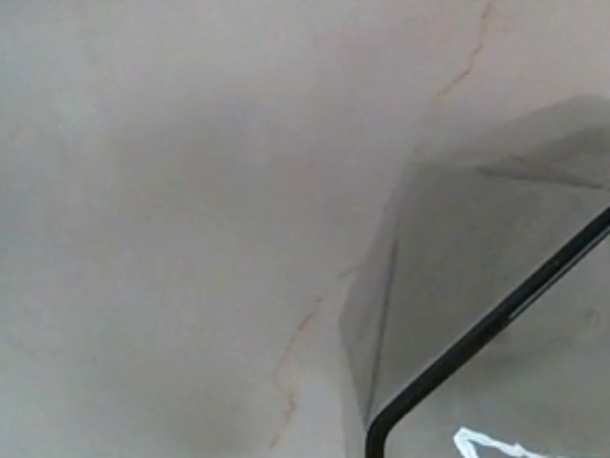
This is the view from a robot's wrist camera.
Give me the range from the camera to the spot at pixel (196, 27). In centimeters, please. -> 17.9cm.
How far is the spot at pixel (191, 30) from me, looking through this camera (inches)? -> 7.0in.
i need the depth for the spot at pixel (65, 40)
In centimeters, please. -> 17.6cm.
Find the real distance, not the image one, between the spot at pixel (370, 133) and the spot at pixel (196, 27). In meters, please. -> 0.045m.
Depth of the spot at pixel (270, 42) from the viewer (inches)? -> 7.2in.
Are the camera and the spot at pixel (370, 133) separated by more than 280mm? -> No.
